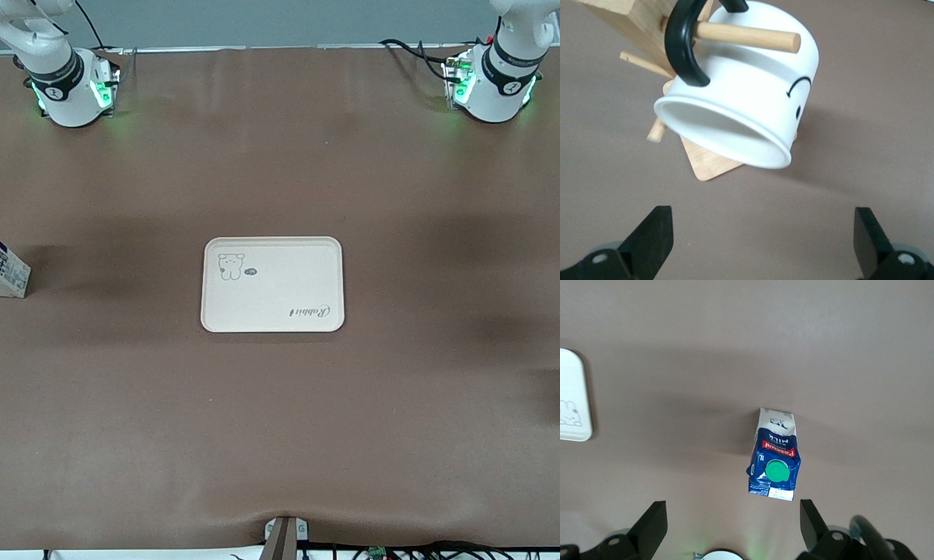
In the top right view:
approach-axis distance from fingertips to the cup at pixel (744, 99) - 0.02 metres
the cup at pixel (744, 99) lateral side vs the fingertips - Left
